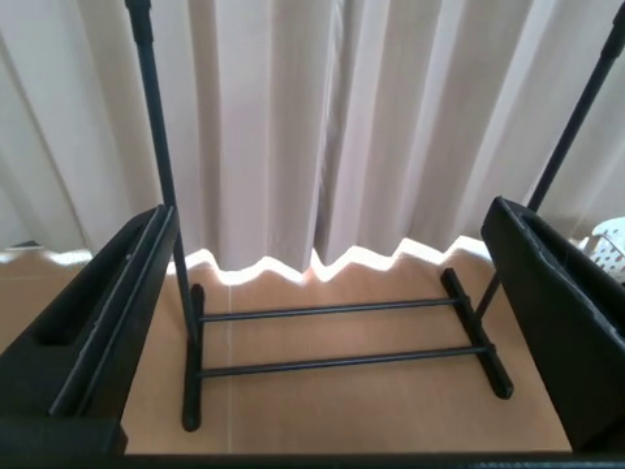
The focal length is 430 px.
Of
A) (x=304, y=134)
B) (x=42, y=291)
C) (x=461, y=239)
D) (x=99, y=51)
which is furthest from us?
(x=461, y=239)

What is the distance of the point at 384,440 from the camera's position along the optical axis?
0.933m

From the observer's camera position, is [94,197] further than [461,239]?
No

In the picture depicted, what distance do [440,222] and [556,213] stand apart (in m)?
0.374

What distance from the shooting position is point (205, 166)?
1030 mm

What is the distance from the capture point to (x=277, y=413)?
0.956 m

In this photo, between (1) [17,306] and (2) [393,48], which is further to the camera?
(1) [17,306]

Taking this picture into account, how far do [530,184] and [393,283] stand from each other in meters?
0.480

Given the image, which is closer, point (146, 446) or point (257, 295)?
point (146, 446)

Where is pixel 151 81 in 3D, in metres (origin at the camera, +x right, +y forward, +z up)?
(-0.239, 0.621, 0.227)

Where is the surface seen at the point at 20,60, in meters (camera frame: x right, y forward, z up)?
(-0.577, 0.813, 0.343)

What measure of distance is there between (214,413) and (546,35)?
3.653 feet

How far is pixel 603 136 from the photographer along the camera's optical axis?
1.147 meters

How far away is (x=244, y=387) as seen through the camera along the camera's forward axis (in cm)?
99.8

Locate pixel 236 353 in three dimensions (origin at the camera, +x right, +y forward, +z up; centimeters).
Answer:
(-19.2, 106.2, -29.8)

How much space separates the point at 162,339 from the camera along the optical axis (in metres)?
1.078

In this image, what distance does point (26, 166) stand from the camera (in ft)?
3.358

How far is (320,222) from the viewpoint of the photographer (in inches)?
46.82

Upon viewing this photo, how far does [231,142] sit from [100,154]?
1.045ft

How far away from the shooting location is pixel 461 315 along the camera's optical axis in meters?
1.198

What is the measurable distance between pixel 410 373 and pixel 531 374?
31.1 centimetres

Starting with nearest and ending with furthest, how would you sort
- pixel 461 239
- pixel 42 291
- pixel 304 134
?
1. pixel 304 134
2. pixel 42 291
3. pixel 461 239

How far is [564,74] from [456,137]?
0.272 meters
